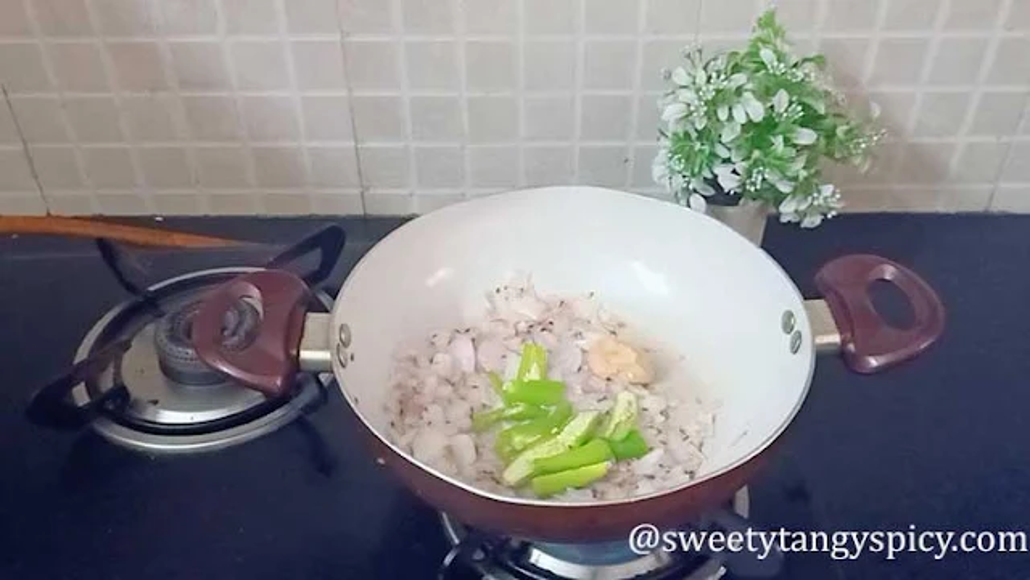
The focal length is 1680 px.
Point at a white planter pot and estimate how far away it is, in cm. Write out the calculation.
Location: (742, 218)
Edge pixels: (708, 207), (765, 226)
Size in pixels = √((765 − 708)² + (226 − 207)²) = 60 px
Real size ≈ 3.5 cm
Depth = focal length × real size / size in pixels = 1680 × 3.5 / 60 = 98.0 cm
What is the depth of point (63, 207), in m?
1.08
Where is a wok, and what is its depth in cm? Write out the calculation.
Location: (631, 277)
Edge pixels: (193, 329), (940, 329)
Size in pixels = 940 − 193 = 747 px
Real size ≈ 41.4 cm
Depth = focal length × real size / size in pixels = 1680 × 41.4 / 747 = 93.1 cm
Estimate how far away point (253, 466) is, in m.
0.94
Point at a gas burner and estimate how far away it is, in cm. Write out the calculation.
Location: (168, 371)
Edge pixels: (36, 422), (329, 297)
Size in pixels = √((329 − 36)² + (422 − 297)²) = 319 px
Real size ≈ 18.1 cm
Depth = focal length × real size / size in pixels = 1680 × 18.1 / 319 = 95.3 cm
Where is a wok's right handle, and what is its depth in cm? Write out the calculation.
Location: (865, 318)
Edge pixels: (823, 266), (924, 350)
Size in pixels = √((924 − 823)² + (350 − 266)²) = 131 px
Real size ≈ 6.7 cm
Depth = focal length × real size / size in pixels = 1680 × 6.7 / 131 = 85.9 cm
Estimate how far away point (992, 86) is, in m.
1.02
